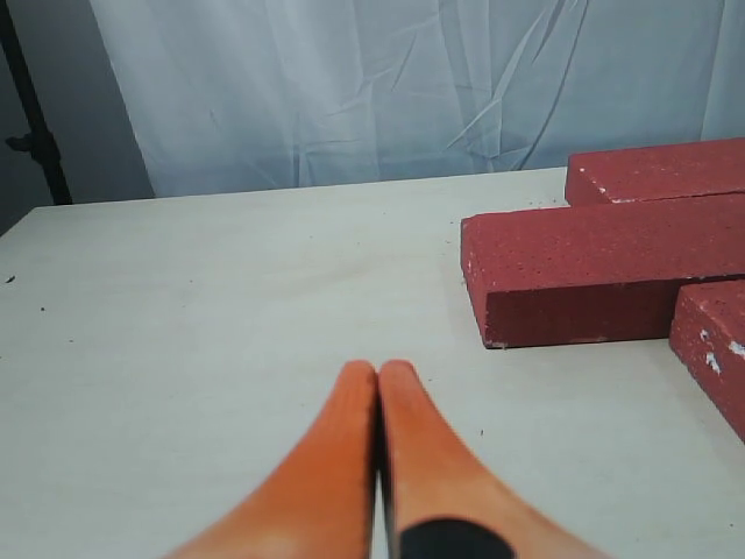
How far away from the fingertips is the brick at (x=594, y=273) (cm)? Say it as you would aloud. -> Thirty-two centimetres.
